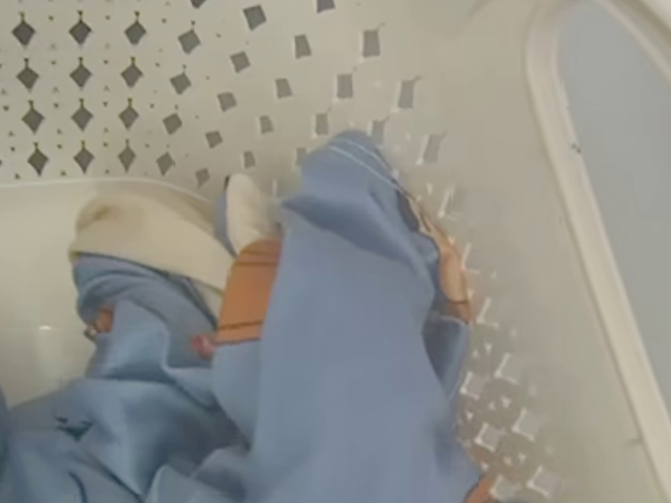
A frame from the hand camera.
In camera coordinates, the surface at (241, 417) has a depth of 6 in.
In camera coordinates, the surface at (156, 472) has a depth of 6 in.
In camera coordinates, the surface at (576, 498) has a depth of 6 in.
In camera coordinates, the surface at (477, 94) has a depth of 7 in.
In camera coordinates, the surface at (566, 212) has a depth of 6 in.
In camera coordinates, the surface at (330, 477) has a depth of 5 in.
